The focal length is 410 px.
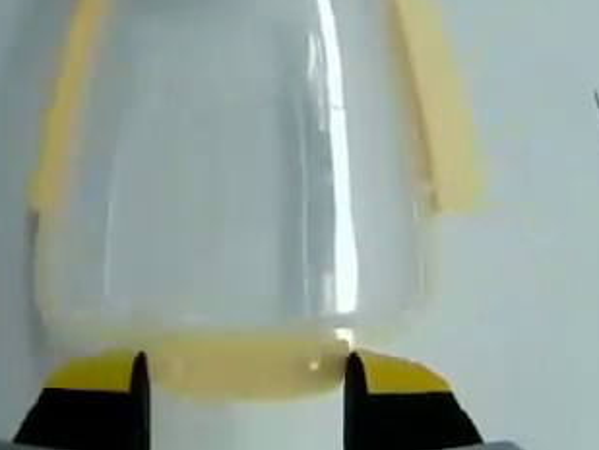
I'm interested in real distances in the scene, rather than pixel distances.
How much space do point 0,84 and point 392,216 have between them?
247 mm

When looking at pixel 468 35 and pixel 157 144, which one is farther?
pixel 468 35

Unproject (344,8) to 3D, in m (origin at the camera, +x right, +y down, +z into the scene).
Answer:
(0.035, -0.150, 0.258)

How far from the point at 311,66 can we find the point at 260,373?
18.4 cm

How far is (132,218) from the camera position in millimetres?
176

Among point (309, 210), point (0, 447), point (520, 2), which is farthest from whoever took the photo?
point (520, 2)

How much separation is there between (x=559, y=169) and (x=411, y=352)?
19.5cm

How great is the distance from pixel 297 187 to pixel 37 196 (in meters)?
0.137

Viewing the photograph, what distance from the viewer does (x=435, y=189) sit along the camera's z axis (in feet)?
0.793

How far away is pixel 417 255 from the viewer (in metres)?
0.227

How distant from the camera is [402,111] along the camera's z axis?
0.249 meters

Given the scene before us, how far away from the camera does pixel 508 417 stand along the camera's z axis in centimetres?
21.8

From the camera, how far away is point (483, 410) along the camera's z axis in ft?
0.705

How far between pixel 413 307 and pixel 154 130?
0.167 metres

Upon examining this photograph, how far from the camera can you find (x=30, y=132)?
186 millimetres

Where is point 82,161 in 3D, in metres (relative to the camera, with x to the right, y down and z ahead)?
(-0.105, -0.029, 0.178)

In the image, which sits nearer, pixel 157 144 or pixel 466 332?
pixel 157 144

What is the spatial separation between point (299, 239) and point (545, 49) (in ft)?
1.043

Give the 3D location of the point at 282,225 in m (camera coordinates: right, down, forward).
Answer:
(-0.009, 0.001, 0.208)

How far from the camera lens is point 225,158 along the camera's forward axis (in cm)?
19.5

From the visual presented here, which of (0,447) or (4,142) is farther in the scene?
(4,142)

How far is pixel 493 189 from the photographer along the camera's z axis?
254mm

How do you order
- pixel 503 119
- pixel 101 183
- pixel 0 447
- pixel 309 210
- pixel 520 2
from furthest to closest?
pixel 520 2 → pixel 503 119 → pixel 309 210 → pixel 101 183 → pixel 0 447
